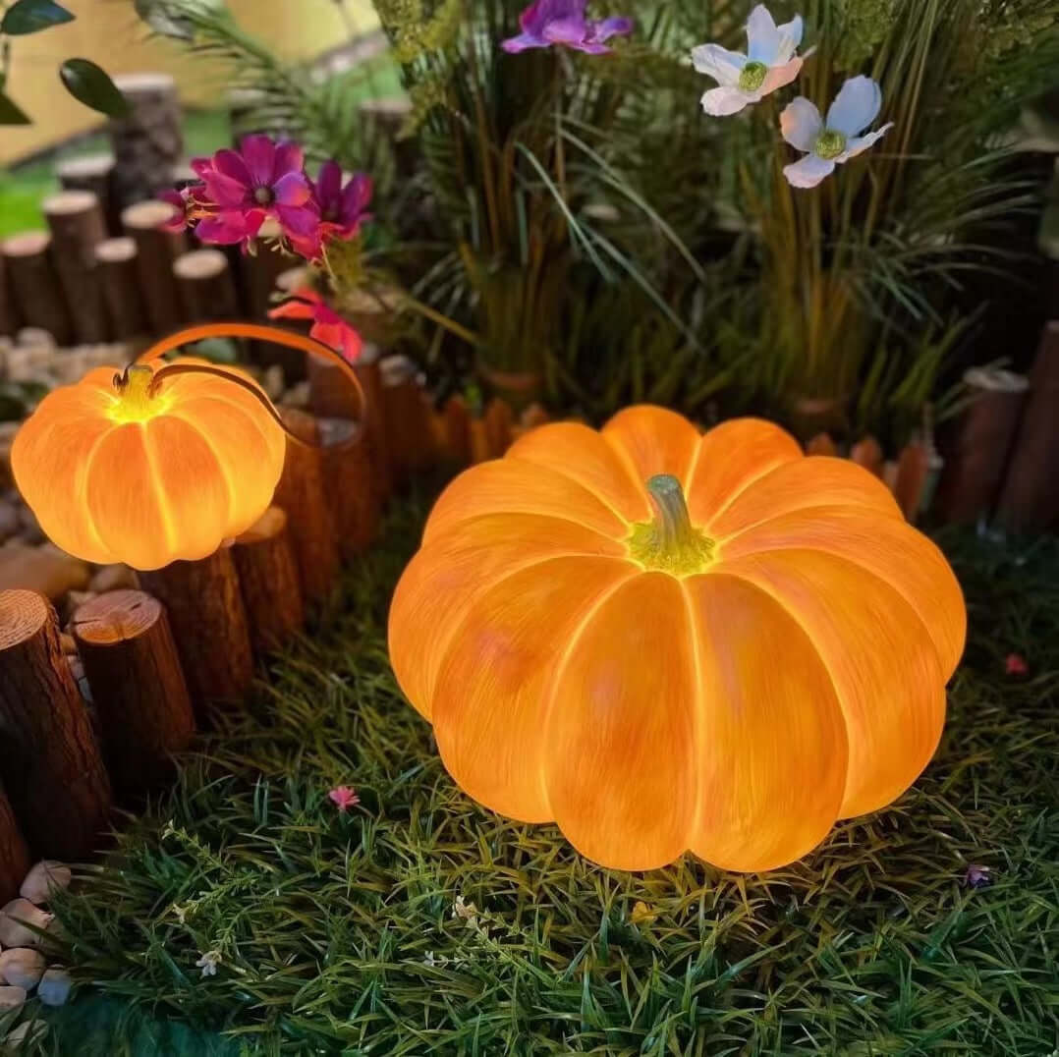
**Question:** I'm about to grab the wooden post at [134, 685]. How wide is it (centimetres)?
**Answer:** Approximately 5.2 centimetres.

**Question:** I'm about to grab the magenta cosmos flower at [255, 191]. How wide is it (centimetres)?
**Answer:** Approximately 6.0 centimetres.

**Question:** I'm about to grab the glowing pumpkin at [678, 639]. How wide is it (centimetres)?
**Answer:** Approximately 29.2 centimetres.

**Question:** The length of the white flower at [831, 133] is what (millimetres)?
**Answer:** Approximately 71 millimetres.

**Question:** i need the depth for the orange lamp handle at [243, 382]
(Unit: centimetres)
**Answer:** Approximately 94.1 centimetres.

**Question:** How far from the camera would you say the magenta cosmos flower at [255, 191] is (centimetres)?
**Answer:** Approximately 95.3 centimetres.

